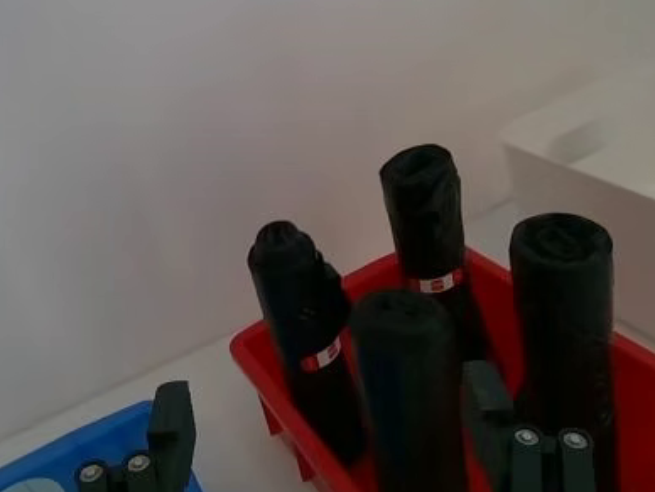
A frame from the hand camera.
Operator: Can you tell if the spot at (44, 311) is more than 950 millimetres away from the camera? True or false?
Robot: false
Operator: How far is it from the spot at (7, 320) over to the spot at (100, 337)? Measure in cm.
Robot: 7 centimetres
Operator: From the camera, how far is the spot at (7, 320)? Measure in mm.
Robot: 452 millimetres
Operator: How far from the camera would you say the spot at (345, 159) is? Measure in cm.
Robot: 54 centimetres
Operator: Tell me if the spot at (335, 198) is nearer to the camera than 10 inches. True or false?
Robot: false
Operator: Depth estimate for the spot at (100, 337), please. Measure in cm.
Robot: 49 centimetres
